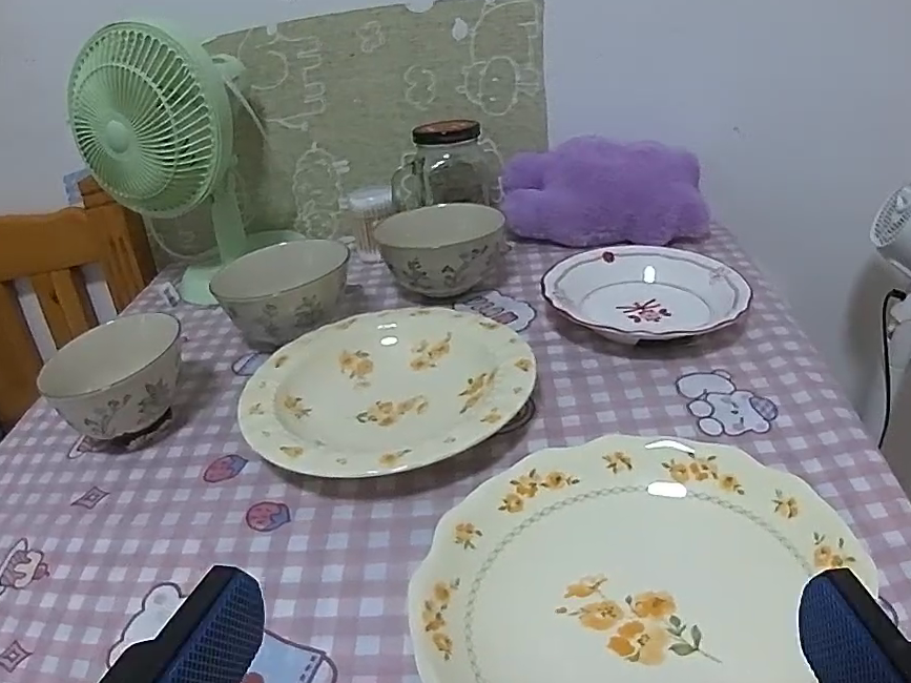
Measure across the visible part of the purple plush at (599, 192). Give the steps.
Physical span ≈ 21.8 cm
Edges: (504, 192), (699, 192)
Span in pixels = 699 − 504 = 195 px
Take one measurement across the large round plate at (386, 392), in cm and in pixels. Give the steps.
Physical span ≈ 20.7 cm
Edges: (239, 424), (534, 359)
Span in pixels = √((534 − 239)² + (424 − 359)²) = 302 px
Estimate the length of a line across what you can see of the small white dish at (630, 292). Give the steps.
Physical span ≈ 17.8 cm
Edges: (543, 294), (751, 294)
Span in pixels = 751 − 543 = 208 px
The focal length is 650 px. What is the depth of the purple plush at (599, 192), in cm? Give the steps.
Distance = focal length × physical span ÷ span in pixels = 650 × 21.8 ÷ 195 = 72.7 cm
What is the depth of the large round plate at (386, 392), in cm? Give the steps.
Distance = focal length × physical span ÷ span in pixels = 650 × 20.7 ÷ 302 = 44.6 cm
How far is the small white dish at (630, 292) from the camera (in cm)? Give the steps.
Distance = focal length × physical span ÷ span in pixels = 650 × 17.8 ÷ 208 = 55.6 cm
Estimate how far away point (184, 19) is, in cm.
62.4
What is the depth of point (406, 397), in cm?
46.7
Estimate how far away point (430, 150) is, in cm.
64.0
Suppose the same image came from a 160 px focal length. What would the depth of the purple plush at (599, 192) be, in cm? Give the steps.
Distance = focal length × physical span ÷ span in pixels = 160 × 21.8 ÷ 195 = 17.9 cm
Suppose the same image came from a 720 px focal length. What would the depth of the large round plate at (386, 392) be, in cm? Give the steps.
Distance = focal length × physical span ÷ span in pixels = 720 × 20.7 ÷ 302 = 49.4 cm
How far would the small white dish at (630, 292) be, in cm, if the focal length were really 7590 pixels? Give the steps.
Distance = focal length × physical span ÷ span in pixels = 7590 × 17.8 ÷ 208 = 649.5 cm
